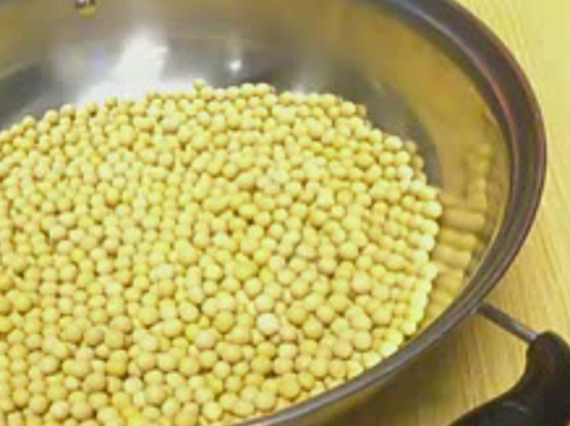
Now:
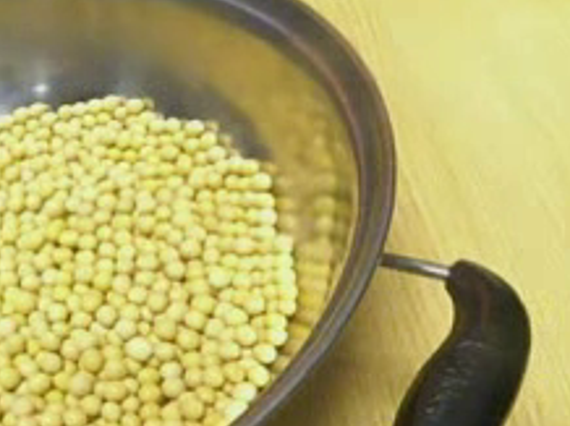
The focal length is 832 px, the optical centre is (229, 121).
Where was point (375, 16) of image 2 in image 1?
[526, 24]
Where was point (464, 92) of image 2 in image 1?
out of view
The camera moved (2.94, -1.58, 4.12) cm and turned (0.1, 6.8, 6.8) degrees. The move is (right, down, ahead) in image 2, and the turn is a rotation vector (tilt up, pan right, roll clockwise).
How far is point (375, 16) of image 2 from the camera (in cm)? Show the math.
In image 1: (526, 24)
Lens distortion: too large to triangulate
Depth by eye ≈ 38.2 cm
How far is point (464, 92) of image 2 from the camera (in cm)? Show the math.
In image 1: out of view, so can't triangulate
Depth by eye ≈ 32.5 cm
